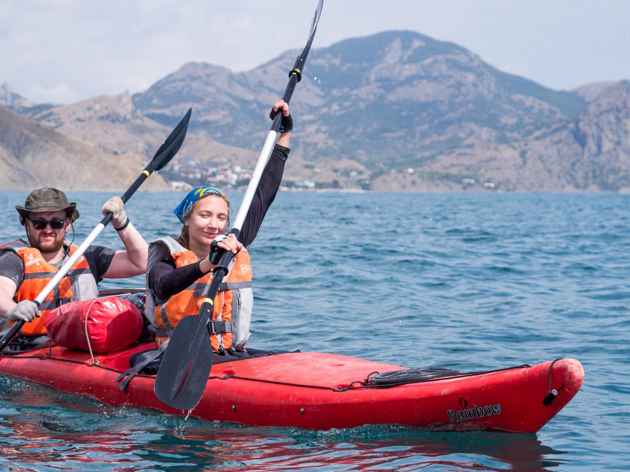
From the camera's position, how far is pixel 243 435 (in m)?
5.45

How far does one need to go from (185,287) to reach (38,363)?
2.26 metres

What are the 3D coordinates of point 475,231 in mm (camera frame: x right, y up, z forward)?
(5883, 156, 29547)

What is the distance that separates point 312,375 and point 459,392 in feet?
3.61

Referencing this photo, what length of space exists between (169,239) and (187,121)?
3460mm

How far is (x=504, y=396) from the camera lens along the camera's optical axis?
4.93 m

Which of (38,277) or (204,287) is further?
(38,277)

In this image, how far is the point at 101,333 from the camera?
6.51 meters

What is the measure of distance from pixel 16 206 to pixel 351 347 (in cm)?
392

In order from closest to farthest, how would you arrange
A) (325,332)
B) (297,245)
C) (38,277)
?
(38,277)
(325,332)
(297,245)

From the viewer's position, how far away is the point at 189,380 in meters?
5.41

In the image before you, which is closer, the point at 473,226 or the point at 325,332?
the point at 325,332

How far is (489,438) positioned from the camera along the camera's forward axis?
5118 mm

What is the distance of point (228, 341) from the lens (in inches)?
240

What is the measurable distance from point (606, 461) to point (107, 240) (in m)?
17.4

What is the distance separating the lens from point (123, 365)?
6.34m

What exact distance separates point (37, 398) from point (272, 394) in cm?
226

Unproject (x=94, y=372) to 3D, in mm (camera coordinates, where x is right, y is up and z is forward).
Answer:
(-1750, -1087, 6395)

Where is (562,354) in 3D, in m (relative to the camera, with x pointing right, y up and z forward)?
(2.55, -1.22, 8.38)

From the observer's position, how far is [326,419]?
17.6ft

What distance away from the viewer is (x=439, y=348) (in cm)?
859

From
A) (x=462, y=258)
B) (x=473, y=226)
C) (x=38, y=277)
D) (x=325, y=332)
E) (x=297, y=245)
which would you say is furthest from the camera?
(x=473, y=226)
